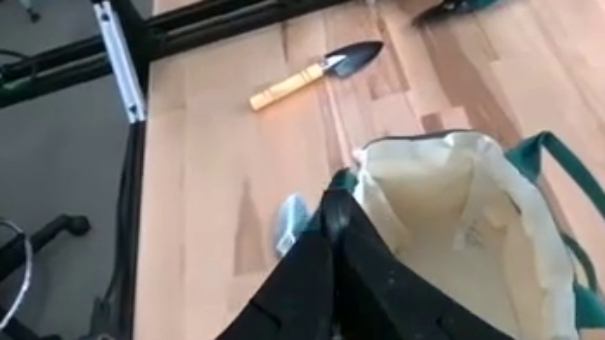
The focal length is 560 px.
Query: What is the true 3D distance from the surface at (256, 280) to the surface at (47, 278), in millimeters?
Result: 1373mm
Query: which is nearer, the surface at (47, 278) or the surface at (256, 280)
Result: The surface at (256, 280)
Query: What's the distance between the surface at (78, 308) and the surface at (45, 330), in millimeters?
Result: 110mm
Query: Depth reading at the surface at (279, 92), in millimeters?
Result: 660mm
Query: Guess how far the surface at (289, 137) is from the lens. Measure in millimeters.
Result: 626mm
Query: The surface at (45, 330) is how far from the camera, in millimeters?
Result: 1571mm
